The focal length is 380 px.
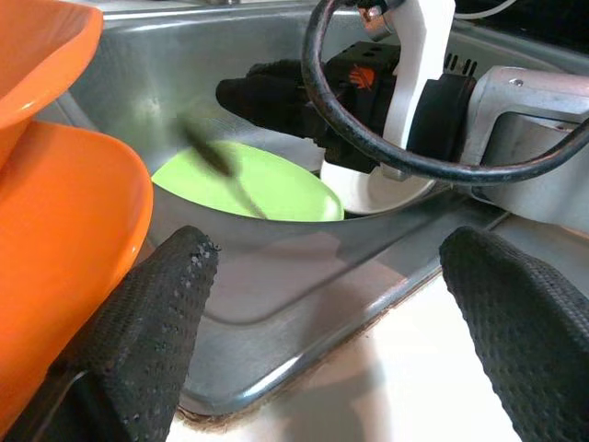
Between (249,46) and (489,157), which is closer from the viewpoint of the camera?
(489,157)

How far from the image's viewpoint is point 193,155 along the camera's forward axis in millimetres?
460

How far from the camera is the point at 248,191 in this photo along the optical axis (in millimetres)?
436

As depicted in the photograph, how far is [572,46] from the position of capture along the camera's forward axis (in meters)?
0.42

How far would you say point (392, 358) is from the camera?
0.412 feet

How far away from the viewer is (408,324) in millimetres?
137

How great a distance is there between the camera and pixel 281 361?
0.370 feet

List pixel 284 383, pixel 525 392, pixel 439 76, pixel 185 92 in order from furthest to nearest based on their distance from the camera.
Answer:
pixel 185 92
pixel 439 76
pixel 284 383
pixel 525 392

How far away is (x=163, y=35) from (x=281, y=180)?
0.20 metres

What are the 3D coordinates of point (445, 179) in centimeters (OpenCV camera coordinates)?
(4.3, -1.3, 10.7)

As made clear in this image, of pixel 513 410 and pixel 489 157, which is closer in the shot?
pixel 513 410

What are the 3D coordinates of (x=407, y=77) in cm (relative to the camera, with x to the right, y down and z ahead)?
(4.4, -5.8, 14.7)

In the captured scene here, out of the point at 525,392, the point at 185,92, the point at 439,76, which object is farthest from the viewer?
the point at 185,92

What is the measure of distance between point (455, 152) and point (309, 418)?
12.3 centimetres

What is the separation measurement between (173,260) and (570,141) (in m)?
0.13

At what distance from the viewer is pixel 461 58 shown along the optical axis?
486 mm

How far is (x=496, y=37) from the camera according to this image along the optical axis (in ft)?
1.53

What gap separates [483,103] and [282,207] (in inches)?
11.73

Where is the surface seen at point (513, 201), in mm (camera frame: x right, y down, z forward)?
(96, -10, 163)

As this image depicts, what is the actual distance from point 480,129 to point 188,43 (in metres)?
0.36

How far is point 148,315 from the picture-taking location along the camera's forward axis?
65 mm

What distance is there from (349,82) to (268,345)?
0.11 meters

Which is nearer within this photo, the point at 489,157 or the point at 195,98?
the point at 489,157
